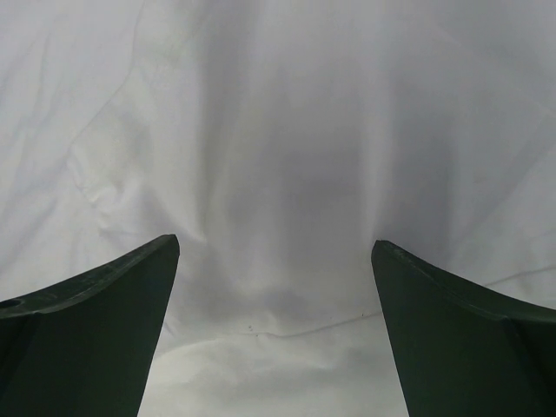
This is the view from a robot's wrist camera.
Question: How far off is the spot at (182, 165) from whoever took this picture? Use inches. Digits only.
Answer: 7.0

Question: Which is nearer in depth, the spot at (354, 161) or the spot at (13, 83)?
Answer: spot at (354, 161)

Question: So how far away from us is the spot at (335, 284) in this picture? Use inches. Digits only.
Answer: 6.2

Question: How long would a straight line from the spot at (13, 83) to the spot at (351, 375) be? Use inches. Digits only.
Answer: 10.3

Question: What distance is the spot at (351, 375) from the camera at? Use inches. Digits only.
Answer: 6.4

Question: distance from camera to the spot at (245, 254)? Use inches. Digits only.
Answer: 6.7

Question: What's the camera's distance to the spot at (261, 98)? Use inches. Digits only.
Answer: 6.3

